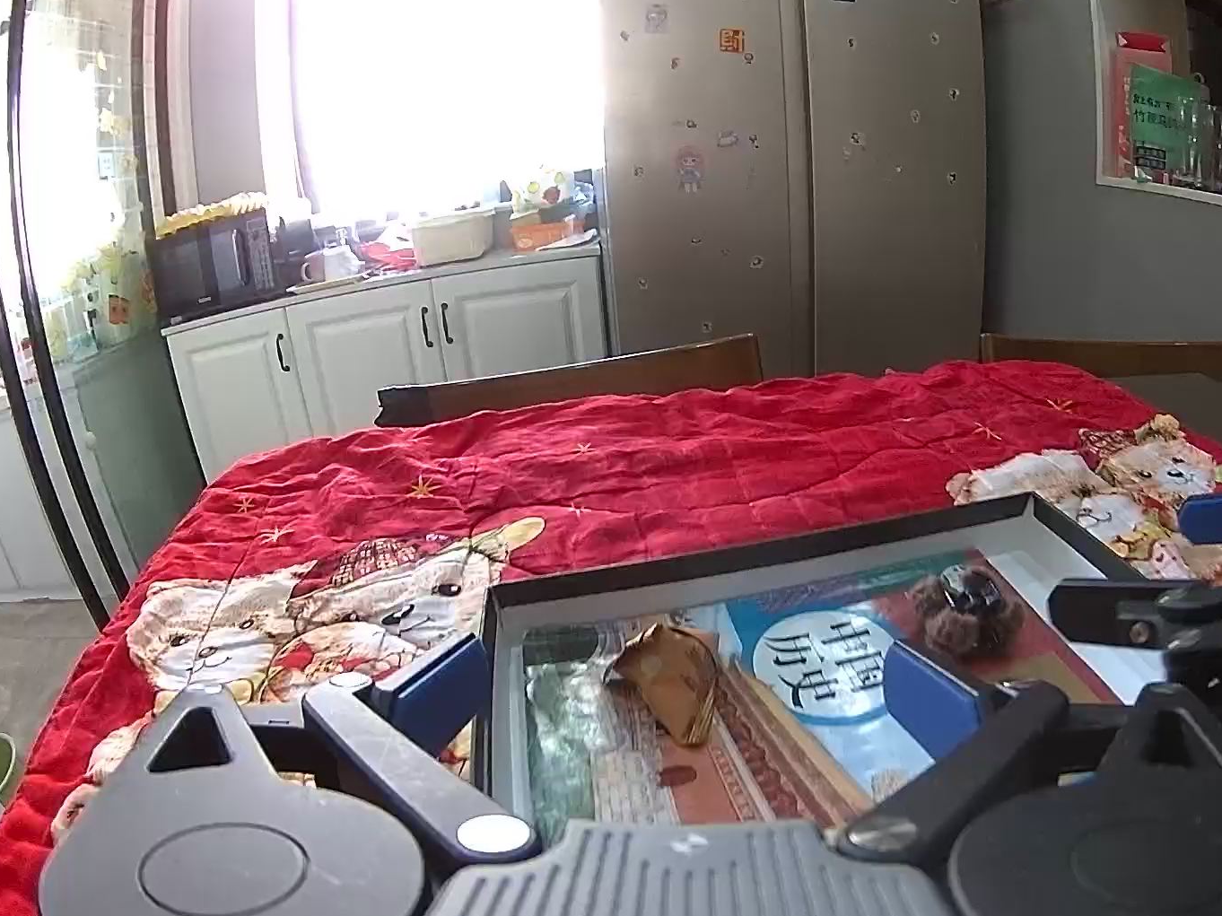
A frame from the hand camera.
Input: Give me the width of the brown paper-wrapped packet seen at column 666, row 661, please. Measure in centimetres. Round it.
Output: Maybe 4 centimetres.
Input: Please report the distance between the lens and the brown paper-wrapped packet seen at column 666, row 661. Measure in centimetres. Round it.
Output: The camera is 26 centimetres from the brown paper-wrapped packet seen at column 666, row 661.
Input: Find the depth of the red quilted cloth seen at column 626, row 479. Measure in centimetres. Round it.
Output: Estimated at 49 centimetres.
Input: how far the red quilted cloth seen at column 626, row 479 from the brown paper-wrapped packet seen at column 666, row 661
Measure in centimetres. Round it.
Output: About 25 centimetres.
